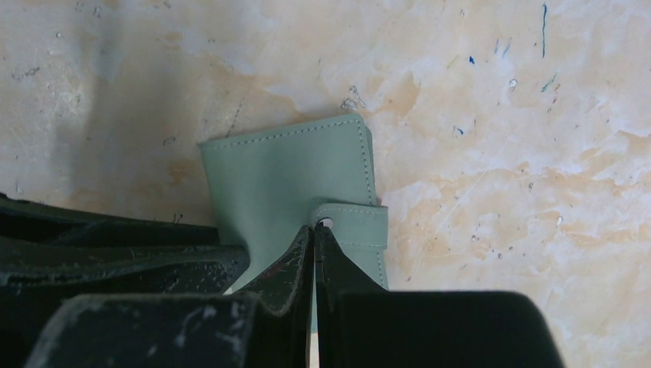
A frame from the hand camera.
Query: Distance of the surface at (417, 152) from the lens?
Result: 0.169 metres
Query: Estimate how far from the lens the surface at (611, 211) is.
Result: 0.192 metres
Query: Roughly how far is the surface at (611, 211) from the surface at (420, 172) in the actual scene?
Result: 0.122 metres
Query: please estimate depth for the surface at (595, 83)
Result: 0.172 metres
